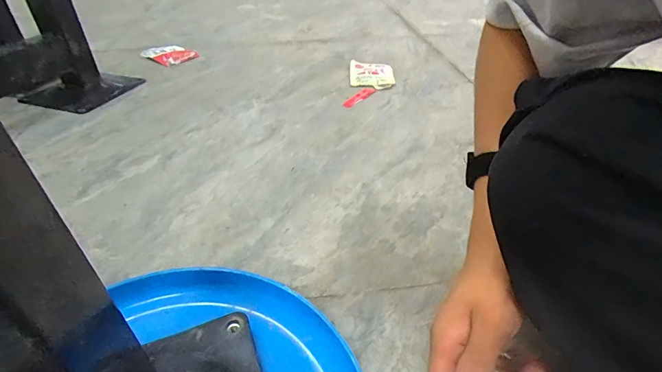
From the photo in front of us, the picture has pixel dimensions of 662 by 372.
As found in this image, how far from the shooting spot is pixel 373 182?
0.508 metres

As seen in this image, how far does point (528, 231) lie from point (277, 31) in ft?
3.170

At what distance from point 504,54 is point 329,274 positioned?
0.254 m

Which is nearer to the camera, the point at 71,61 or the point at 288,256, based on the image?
the point at 288,256

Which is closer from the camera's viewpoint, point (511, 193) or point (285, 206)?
point (511, 193)

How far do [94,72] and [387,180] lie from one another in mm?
597

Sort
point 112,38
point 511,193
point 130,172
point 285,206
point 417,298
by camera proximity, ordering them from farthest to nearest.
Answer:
point 112,38 > point 130,172 > point 285,206 > point 417,298 > point 511,193

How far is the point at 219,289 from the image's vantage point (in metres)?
0.348

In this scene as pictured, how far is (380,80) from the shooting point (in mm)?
761

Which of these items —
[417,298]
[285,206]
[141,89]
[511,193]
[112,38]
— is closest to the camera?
[511,193]

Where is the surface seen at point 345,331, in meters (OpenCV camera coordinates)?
(0.013, 0.126, 0.336)

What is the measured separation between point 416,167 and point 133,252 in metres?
0.362

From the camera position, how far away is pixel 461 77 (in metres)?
0.783

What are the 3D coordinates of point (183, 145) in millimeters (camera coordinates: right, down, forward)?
(-222, -61, 585)

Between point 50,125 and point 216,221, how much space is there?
40.7cm

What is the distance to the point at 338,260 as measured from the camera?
1.317 ft

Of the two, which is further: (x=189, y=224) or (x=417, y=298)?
(x=189, y=224)

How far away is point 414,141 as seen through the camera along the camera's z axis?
0.593 m

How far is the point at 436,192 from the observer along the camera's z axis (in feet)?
1.601

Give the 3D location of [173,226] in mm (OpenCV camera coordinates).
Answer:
(-181, 47, 444)

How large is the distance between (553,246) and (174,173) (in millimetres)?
456

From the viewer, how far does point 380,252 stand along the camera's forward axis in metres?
0.412

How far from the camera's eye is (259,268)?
393mm
